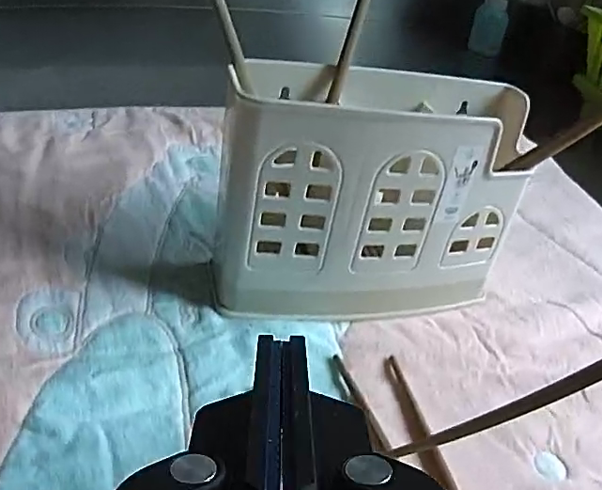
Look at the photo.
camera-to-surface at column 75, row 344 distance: 31.3 centimetres
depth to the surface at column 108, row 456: 25.9 centimetres
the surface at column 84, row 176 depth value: 45.5 centimetres
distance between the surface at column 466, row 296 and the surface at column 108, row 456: 25.9 centimetres
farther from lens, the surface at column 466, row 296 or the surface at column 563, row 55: the surface at column 563, row 55
